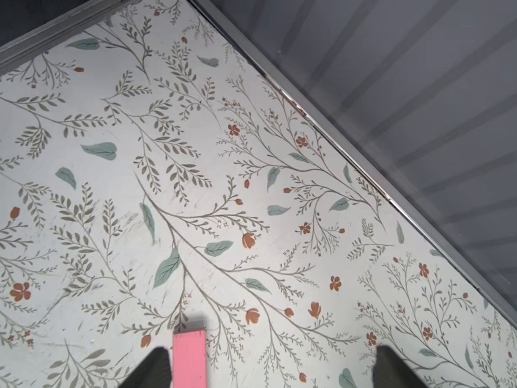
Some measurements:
In the image from the wrist camera, what shift lines the gripper up on the pink block? (in cm) -> left by 7.0 centimetres, down by 14.9 centimetres
Compute the distance along the gripper's forward axis from the finger tips to the pink block. (in cm) -> approx. 9.5 centimetres
